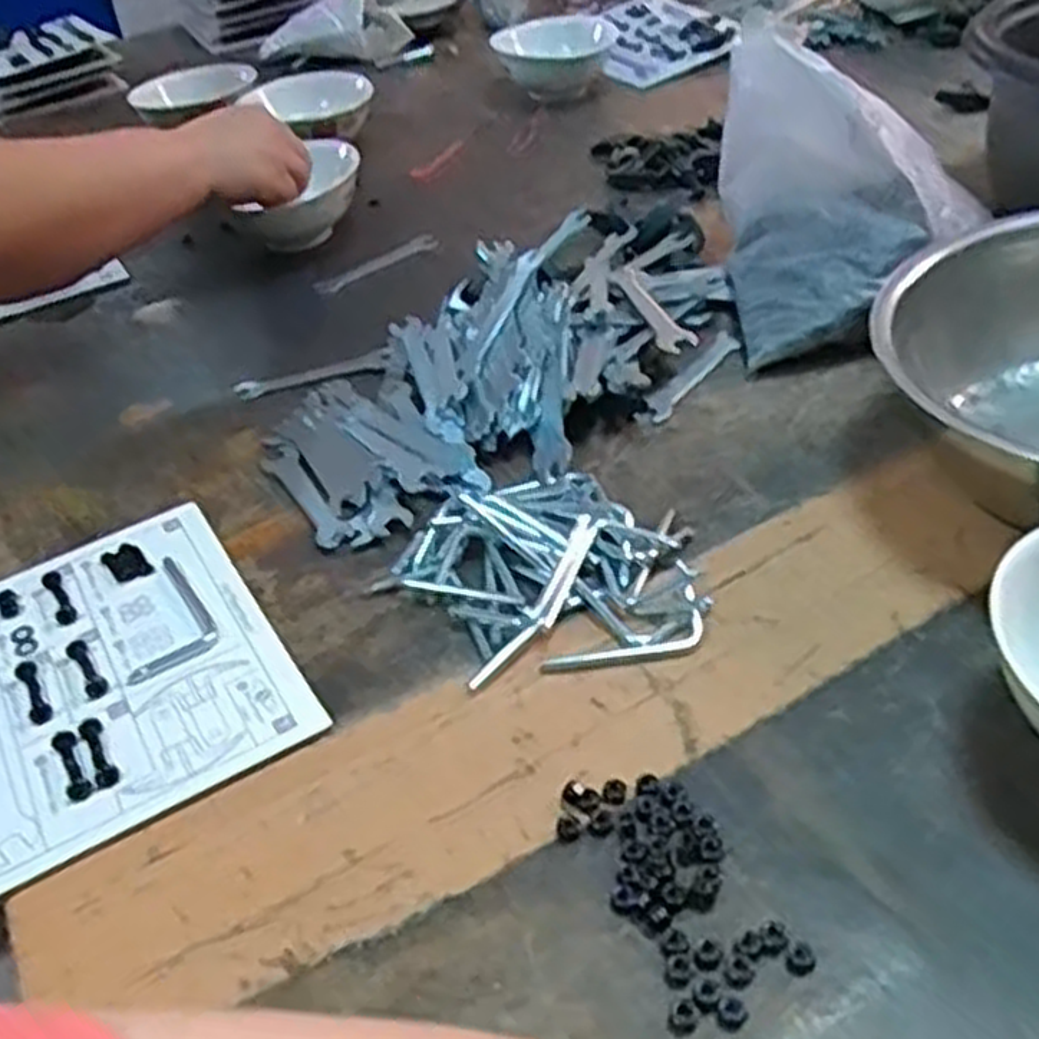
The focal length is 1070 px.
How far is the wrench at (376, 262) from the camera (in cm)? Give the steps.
Edges: (317, 292), (435, 238)
True size across the line of sight ≈ 10.6 cm
Apparent size = sqrt((435 - 317)^2 + (292 - 238)^2) = 130 px
Distance = focal length * true size / apparent size = 1070 * 10.6 / 130 = 87.2 cm
